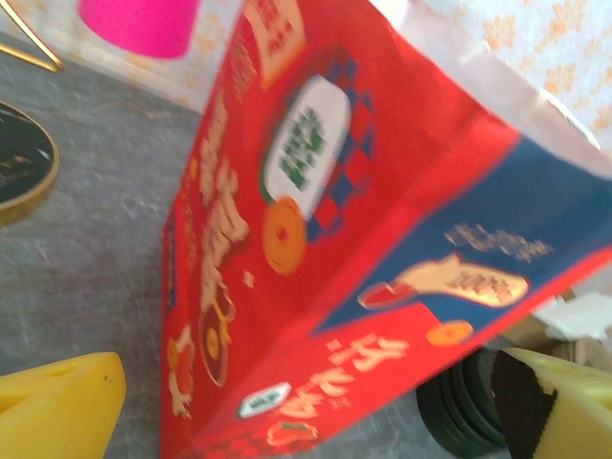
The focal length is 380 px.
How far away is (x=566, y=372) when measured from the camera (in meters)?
0.075

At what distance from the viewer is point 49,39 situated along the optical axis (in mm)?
472

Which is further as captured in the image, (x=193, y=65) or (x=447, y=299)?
(x=193, y=65)

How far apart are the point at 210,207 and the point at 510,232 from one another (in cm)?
15.2

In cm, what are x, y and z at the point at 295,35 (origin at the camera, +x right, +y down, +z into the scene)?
(-0.2, -7.7, 14.8)

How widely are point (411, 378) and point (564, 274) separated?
0.311 feet

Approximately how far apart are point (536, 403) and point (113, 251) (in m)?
0.320

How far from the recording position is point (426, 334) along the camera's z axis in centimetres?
16.9

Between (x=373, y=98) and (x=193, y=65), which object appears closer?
(x=373, y=98)

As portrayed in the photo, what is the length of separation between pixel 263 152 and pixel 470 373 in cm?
29.6

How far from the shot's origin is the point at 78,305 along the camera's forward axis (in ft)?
0.901

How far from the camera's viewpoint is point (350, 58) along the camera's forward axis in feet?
0.363

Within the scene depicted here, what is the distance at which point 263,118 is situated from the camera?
15.7 centimetres

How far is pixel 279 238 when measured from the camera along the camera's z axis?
0.438 feet

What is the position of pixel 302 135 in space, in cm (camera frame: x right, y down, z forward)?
(0.0, -3.2, 12.6)

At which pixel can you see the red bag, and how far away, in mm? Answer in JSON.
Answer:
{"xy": [316, 239], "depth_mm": 117}

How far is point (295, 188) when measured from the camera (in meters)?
0.126

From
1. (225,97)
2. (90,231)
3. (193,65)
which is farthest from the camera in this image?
(193,65)
